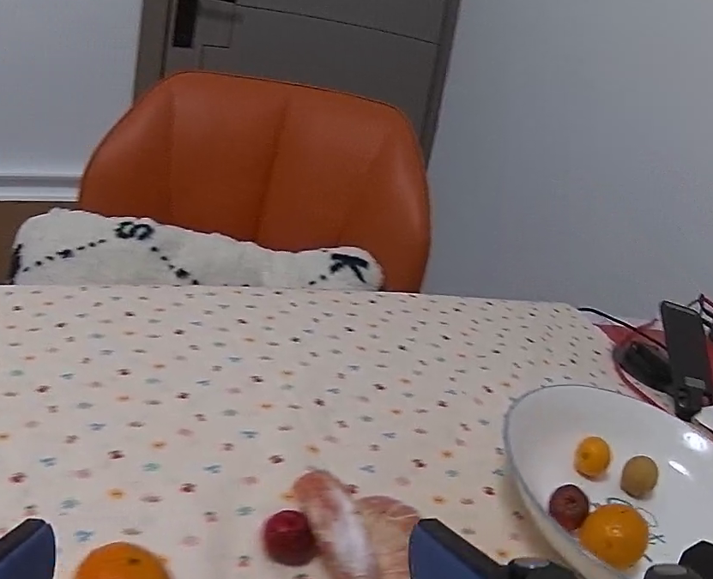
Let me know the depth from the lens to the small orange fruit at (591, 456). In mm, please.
384 millimeters
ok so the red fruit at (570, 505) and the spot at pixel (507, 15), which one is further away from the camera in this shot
the spot at pixel (507, 15)
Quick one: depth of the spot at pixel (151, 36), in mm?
1508 millimeters
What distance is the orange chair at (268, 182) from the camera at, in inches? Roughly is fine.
35 inches
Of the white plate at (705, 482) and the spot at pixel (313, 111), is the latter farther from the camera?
yes
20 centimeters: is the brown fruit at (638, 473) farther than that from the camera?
yes
